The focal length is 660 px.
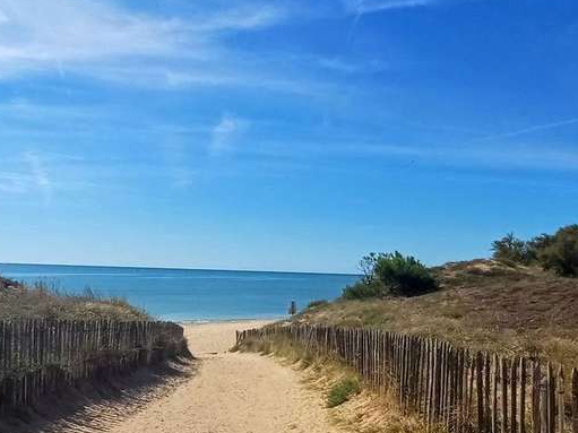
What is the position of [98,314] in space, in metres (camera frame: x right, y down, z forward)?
(-5.17, 2.71, 17.46)

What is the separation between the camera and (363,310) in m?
26.7

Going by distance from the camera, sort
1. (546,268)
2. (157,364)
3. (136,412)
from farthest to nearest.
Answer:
(546,268) > (157,364) > (136,412)

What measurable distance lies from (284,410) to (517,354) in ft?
14.1

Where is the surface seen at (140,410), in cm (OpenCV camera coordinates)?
(-279, 369, 1197)

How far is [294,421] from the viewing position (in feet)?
36.1

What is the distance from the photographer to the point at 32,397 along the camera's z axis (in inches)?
388

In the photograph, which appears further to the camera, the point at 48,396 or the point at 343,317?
the point at 343,317

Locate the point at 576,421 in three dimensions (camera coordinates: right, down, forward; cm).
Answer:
(221, 159, 503)

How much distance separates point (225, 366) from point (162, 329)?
2412 mm

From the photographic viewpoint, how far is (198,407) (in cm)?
1256

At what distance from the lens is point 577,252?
3352 centimetres

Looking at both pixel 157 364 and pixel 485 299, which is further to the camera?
pixel 485 299

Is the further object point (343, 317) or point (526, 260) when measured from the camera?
point (526, 260)

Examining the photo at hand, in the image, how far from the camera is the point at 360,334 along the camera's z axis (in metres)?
13.6

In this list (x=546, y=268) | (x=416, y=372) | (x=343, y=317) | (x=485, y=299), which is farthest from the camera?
(x=546, y=268)

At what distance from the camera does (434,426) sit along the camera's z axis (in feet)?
25.7

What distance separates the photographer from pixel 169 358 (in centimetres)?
2057

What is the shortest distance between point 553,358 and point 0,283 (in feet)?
58.0

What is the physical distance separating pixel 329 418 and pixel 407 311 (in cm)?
1242

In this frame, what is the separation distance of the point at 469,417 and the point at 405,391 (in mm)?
2225

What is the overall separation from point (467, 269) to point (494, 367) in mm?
33968

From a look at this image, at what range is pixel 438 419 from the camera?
788 cm
